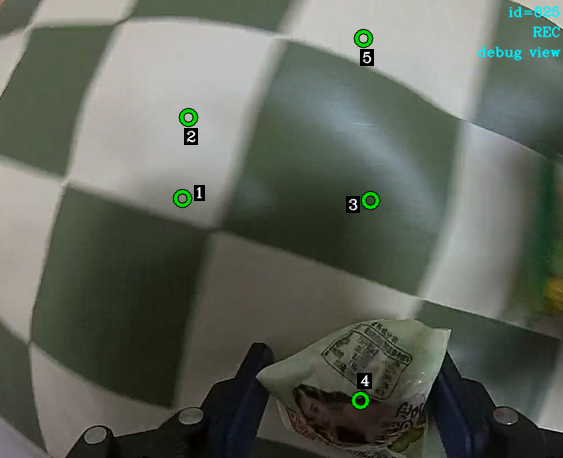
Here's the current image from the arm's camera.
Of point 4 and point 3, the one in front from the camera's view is point 4.
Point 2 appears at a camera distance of 0.105 metres.
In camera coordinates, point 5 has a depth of 0.102 metres.
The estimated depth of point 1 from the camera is 0.103 metres.
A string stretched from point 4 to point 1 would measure 0.077 metres.
